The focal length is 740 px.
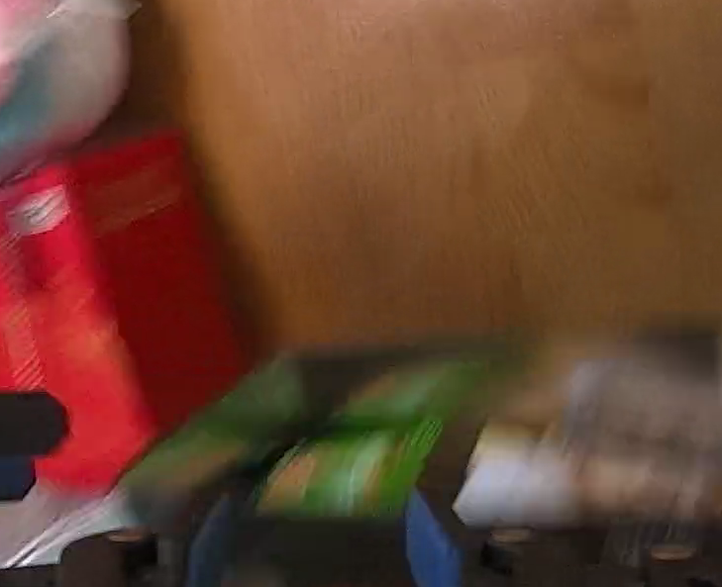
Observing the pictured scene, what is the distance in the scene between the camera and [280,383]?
12.37 inches

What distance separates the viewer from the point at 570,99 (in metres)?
0.325

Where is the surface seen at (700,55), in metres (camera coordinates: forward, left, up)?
(0.288, -0.149, 0.105)

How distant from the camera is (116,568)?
8.2 cm

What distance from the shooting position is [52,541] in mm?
356

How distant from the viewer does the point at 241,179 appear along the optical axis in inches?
16.69

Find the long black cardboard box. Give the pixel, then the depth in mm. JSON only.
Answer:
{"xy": [630, 441], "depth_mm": 189}

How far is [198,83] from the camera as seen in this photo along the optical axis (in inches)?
16.19

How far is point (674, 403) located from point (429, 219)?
202mm

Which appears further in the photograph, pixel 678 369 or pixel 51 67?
pixel 51 67

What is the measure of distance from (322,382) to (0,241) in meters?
0.200

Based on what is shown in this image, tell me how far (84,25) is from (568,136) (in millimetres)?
252

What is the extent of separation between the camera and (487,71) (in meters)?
0.337

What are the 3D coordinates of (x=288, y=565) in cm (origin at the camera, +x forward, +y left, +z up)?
(21.1, 2.1, -8.2)

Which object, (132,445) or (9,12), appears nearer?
(9,12)

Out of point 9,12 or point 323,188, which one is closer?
point 9,12

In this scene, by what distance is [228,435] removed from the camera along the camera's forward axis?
0.270 meters

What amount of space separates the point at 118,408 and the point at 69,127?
6.06 inches
